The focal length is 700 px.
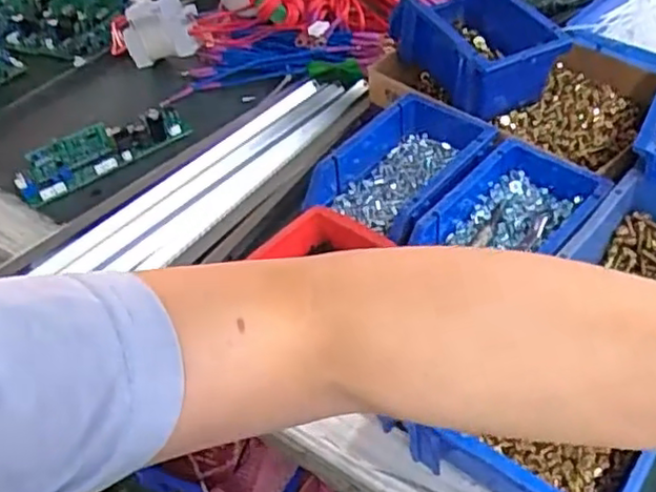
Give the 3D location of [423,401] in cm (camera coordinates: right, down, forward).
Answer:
(3.4, 5.6, 25.1)

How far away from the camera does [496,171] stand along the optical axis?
601 mm

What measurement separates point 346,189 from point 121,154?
0.822 ft

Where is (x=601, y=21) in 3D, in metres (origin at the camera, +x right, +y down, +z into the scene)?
(0.298, -0.244, 0.749)

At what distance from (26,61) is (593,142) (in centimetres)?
81.2

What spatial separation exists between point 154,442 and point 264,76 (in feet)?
2.080

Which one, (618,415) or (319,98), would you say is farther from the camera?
(319,98)

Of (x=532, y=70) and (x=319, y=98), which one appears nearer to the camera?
(x=532, y=70)

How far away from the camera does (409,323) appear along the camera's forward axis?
246 millimetres

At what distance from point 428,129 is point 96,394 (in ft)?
1.639

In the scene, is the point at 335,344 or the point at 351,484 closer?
the point at 335,344

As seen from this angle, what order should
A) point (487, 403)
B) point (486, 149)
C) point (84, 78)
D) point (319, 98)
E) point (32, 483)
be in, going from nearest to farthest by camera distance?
point (32, 483), point (487, 403), point (486, 149), point (319, 98), point (84, 78)

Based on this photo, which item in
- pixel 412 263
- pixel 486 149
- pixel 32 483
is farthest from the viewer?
pixel 486 149

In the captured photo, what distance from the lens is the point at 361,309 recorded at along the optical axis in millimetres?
251

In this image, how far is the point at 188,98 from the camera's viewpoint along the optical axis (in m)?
0.809

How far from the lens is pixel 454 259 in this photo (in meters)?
0.260

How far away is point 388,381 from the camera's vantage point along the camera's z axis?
249 millimetres

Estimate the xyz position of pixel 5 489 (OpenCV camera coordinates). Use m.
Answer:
(-0.095, 0.072, 0.211)

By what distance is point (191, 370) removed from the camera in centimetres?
23.7

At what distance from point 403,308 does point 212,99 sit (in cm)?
61.0

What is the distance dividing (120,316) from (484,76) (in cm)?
46.8

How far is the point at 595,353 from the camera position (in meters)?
0.214

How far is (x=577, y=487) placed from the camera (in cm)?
42.2
